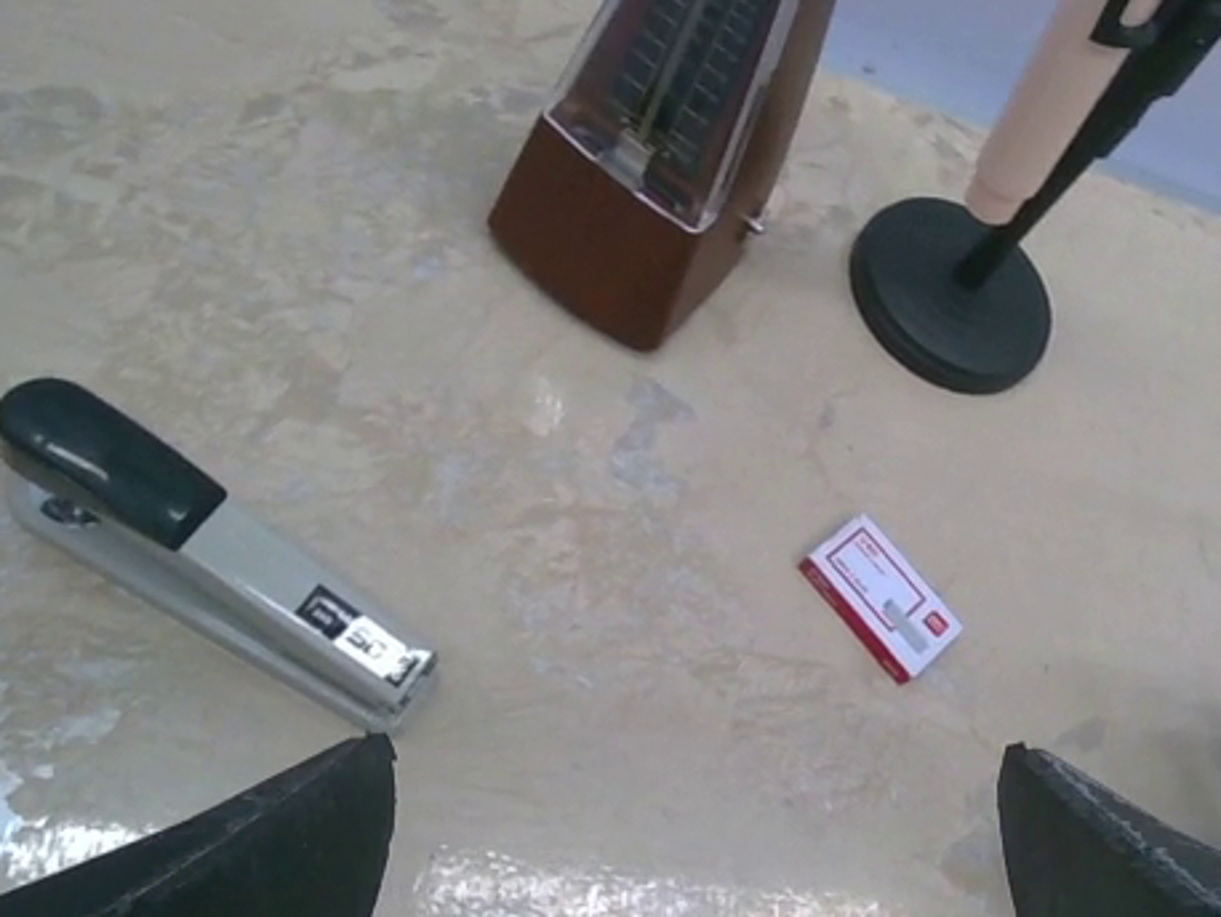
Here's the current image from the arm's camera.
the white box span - 7 cm.
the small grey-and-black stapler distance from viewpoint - 30 cm.
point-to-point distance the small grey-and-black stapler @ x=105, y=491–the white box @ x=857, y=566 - 28 cm.
